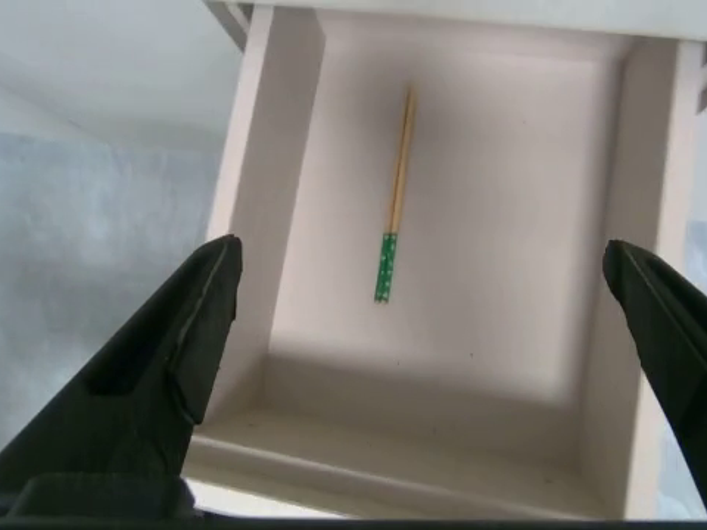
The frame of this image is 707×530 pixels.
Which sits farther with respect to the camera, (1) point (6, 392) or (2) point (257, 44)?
(1) point (6, 392)

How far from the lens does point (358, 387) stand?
19.47 inches

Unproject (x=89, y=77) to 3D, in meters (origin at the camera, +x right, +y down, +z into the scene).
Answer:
(-0.289, -0.207, 0.551)

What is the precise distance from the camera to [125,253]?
98.9 cm

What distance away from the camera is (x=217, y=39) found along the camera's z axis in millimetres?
398

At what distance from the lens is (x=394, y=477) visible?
1.191 feet

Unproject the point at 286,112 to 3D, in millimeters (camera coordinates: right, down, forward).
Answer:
(-63, -145, 464)

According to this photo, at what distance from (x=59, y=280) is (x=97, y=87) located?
1.870 feet

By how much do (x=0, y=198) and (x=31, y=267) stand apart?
0.169m

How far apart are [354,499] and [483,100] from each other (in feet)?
1.286

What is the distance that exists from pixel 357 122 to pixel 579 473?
16.25 inches

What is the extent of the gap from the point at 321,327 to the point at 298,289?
4.8 cm

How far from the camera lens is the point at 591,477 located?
40.3 cm

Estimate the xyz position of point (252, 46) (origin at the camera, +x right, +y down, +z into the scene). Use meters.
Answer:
(-0.082, -0.180, 0.402)

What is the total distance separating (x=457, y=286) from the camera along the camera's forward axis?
0.491 metres

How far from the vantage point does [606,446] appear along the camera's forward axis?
0.382m

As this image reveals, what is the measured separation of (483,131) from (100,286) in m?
0.824

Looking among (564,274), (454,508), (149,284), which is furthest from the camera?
(149,284)

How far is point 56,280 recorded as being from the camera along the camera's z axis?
101.1 centimetres

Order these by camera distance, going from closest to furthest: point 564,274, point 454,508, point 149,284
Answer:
point 454,508 → point 564,274 → point 149,284

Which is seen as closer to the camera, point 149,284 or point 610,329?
point 610,329

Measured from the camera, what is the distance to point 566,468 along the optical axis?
440 millimetres
